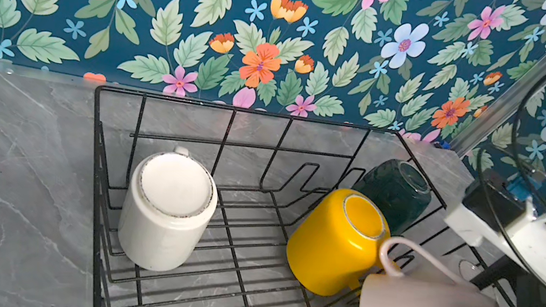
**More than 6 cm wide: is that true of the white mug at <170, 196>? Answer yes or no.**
yes

